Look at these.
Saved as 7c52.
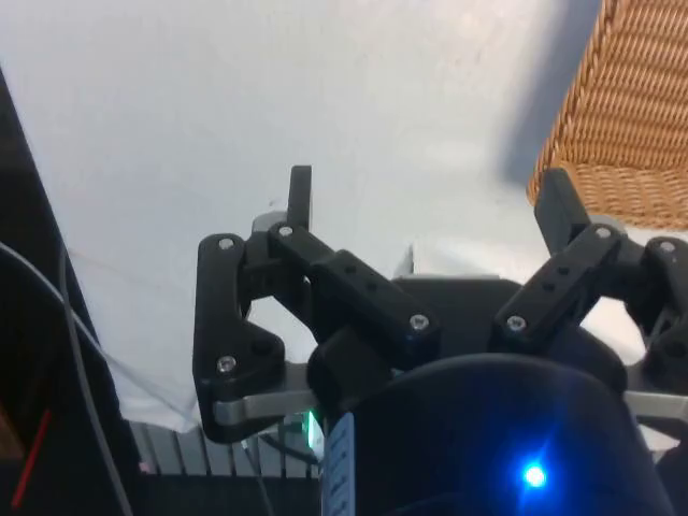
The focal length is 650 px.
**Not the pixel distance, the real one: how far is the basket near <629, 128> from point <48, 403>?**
From the basket near <629, 128> to point <48, 403> it is 39.8 inches.

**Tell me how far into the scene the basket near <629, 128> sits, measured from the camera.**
The depth of the basket near <629, 128> is 23.1 inches.

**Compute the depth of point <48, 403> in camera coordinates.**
From where the picture was taken, point <48, 403> is about 44.9 inches away.

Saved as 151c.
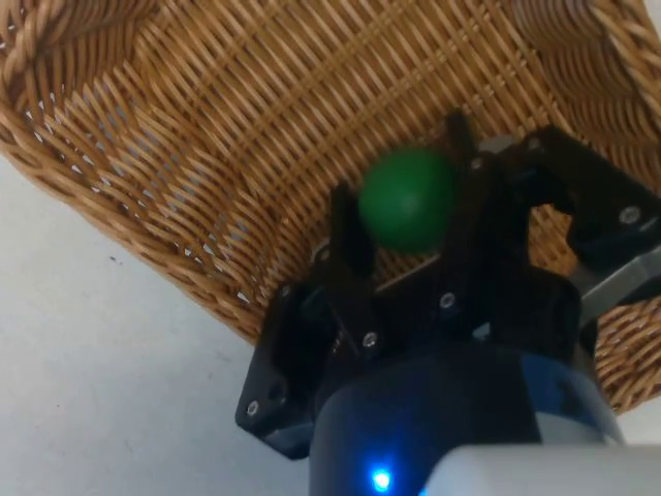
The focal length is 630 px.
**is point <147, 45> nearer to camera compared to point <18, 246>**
Yes.

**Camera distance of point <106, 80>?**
The distance from the camera to point <106, 80> is 9.6 inches.

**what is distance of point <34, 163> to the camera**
The camera sees point <34, 163> at a depth of 8.7 inches.

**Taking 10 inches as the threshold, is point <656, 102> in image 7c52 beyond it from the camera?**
Yes.

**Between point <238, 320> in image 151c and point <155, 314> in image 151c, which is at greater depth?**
Comparing point <238, 320> in image 151c with point <155, 314> in image 151c, the object at greater depth is point <155, 314> in image 151c.

